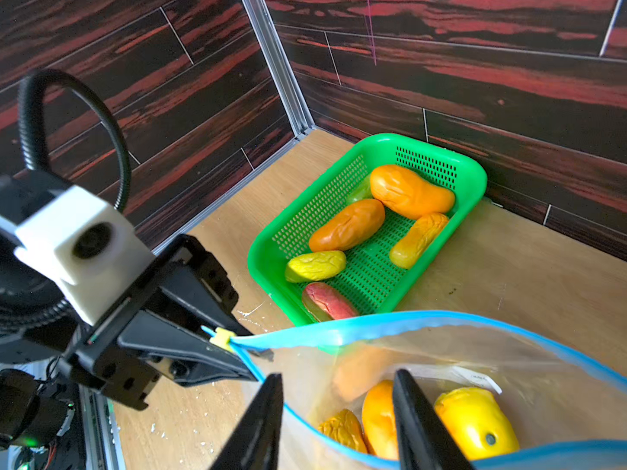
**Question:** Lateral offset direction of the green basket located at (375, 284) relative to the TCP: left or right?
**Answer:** Right

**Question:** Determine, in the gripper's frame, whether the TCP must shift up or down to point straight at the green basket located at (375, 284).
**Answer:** Down

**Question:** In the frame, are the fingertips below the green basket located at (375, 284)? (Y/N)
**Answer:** Y

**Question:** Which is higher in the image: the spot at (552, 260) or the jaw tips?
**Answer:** The spot at (552, 260)

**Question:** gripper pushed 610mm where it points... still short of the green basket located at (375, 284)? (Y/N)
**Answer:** N

